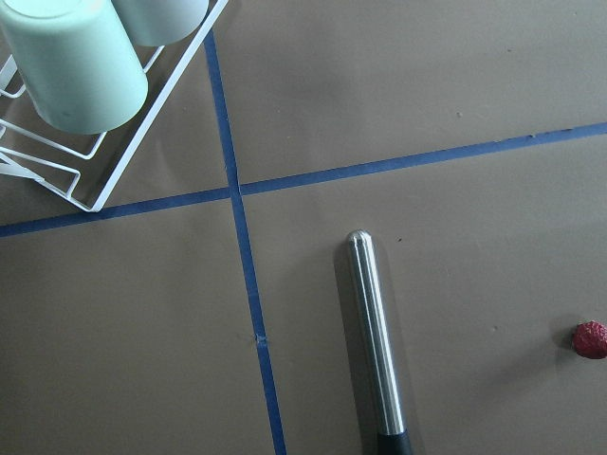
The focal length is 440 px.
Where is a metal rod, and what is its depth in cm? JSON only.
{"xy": [363, 264], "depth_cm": 37.5}
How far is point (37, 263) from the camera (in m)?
0.39
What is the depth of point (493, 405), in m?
0.39
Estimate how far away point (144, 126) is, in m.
0.38
